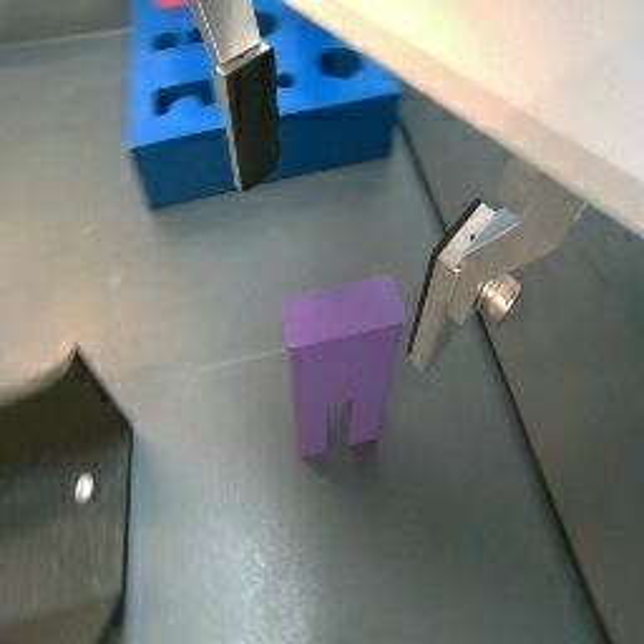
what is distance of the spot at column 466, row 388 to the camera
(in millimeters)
269 mm
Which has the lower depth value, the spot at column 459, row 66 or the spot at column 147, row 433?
The spot at column 459, row 66
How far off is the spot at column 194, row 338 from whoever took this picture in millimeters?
288 mm
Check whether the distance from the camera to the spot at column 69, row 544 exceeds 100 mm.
Yep
